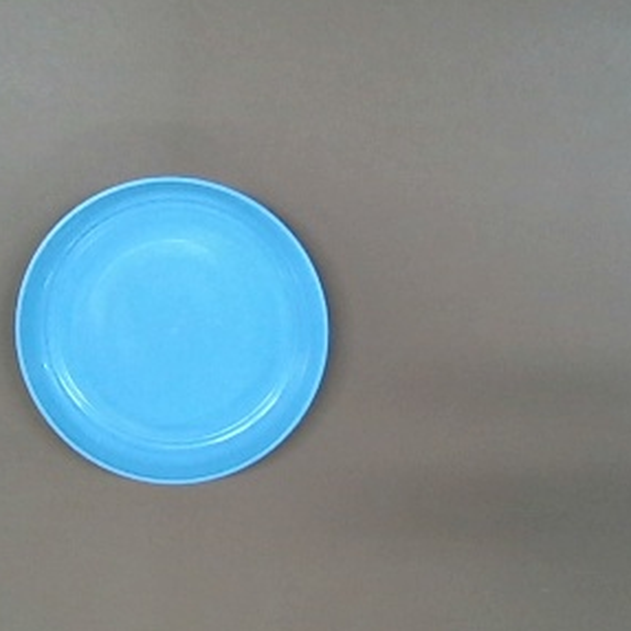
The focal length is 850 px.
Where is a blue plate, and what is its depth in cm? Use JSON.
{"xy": [172, 302], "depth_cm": 55.7}
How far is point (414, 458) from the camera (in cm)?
58.4
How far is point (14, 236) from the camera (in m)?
0.553
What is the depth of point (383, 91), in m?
0.540
